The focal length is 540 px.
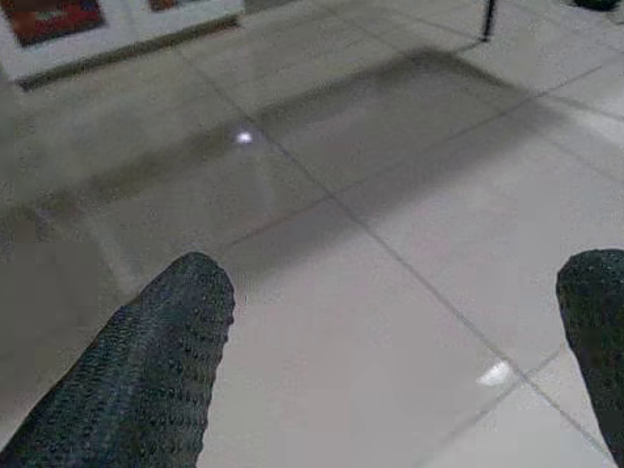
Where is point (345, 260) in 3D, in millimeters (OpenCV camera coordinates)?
(63, 50, 997)

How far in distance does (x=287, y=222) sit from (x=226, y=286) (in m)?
0.969

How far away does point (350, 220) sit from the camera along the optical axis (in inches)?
41.82

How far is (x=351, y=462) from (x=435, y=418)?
14.2 centimetres

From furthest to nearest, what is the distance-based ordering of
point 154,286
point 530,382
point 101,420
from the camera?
point 530,382
point 154,286
point 101,420

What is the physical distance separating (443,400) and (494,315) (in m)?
0.185

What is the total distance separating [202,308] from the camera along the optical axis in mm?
88

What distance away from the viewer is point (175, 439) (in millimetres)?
73

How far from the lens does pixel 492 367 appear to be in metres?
0.835

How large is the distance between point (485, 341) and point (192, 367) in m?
0.857

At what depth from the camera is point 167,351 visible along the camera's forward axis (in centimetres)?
7.4

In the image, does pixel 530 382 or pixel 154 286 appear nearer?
pixel 154 286

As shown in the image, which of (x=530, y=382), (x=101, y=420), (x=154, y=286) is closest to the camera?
(x=101, y=420)

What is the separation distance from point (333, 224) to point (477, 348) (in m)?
0.368

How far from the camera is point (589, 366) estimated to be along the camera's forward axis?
3.36 inches

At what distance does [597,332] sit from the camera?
83 mm

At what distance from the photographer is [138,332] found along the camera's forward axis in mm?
73

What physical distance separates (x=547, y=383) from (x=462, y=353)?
5.48 inches

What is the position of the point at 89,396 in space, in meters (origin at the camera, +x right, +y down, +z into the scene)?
(-0.026, 0.019, 0.064)

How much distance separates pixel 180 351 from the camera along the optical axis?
0.254 feet

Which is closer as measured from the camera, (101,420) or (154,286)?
(101,420)

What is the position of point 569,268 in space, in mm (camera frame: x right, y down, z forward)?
(49, 6, 97)
